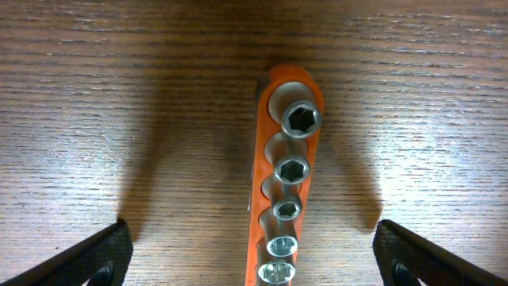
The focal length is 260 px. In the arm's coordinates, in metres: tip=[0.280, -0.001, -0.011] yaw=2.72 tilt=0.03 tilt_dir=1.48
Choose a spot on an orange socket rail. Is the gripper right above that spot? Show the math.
Orange socket rail: at (282, 74)
Where the gripper would land: (252, 234)
Gap right in the image ≈ 0.007 m
Gap up in the image ≈ 0.061 m
Image right, in the arm's axes = (cos(yaw), sin(yaw)) = (cos(2.72), sin(2.72)) = (-0.912, 0.409)
Image up, in the arm's axes = (-sin(yaw), cos(yaw)) = (-0.409, -0.912)
Move = gap right * image right + gap up * image up = 0.007 * (-0.912, 0.409) + 0.061 * (-0.409, -0.912) = (-0.031, -0.053) m
New position = tip + move = (0.280, -0.001) + (-0.031, -0.053) = (0.249, -0.054) m
Distance to move = sqrt((-0.031)^2 + (-0.053)^2) = 0.061 m
Lined up (within 0.02 m)? 0.061 >= 0.02, so no
